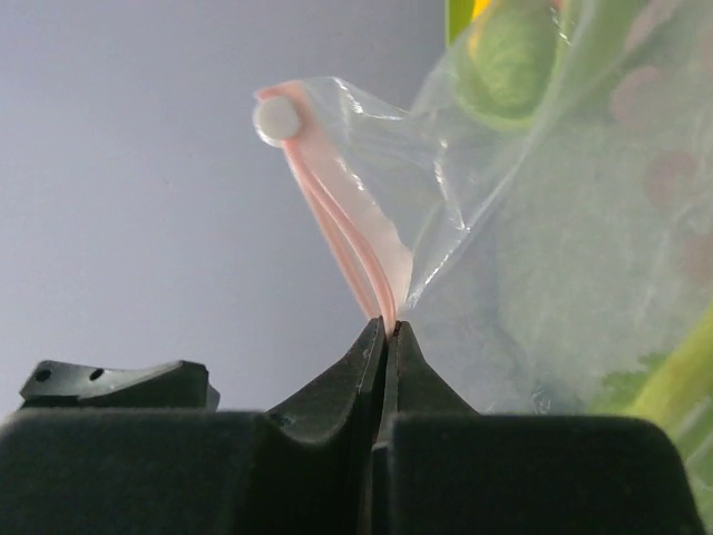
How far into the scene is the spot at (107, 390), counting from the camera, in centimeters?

26.4 centimeters

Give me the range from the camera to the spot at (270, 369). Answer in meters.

0.774 meters

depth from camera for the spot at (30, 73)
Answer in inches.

25.2 inches

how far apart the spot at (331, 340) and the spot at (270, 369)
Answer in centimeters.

10.5 centimeters

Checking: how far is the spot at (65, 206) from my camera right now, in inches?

27.0 inches

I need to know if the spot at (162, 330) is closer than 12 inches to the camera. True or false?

False

